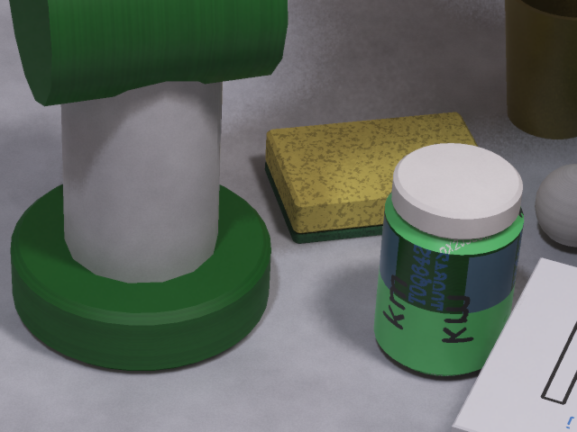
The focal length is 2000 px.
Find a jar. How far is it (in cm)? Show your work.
Position in the image: (448, 257)
Opposite edges: (431, 374), (464, 144)
Apparent size = √((464 − 431)² + (374 − 144)²) = 232 px
Real size ≈ 10.9 cm
Depth = focal length × real size ÷ apparent size = 2000 × 10.9 ÷ 232 = 94.0 cm
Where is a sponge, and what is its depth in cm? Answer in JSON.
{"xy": [347, 170], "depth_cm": 103.1}
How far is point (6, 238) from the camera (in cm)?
101.3
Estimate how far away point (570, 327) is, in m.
0.847
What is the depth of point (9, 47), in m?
1.162
